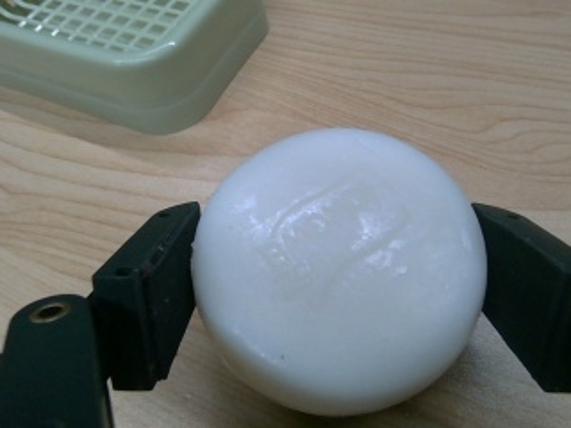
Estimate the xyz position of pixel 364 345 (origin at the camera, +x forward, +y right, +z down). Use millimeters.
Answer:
(64, 13, 22)

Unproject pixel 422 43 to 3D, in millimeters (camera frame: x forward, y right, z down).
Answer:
(166, 60, -74)

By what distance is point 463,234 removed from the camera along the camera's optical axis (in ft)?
0.234

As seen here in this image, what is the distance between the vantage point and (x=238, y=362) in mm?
69

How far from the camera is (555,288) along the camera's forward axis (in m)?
0.064

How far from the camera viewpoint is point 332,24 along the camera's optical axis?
0.588 feet

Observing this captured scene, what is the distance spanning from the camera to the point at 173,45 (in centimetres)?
13.3

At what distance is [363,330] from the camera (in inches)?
2.54

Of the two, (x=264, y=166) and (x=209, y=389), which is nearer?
(x=264, y=166)

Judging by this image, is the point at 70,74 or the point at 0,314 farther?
the point at 70,74

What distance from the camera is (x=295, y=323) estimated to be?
66 mm

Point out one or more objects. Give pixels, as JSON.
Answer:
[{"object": "soap dish", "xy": [115, 49]}]

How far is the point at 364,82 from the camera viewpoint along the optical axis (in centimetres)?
15.8

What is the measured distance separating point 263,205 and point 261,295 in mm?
17

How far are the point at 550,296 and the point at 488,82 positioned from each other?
114mm

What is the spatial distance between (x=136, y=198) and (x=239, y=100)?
57 millimetres

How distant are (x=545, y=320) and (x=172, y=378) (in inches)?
3.65

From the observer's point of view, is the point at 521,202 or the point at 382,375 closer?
the point at 382,375
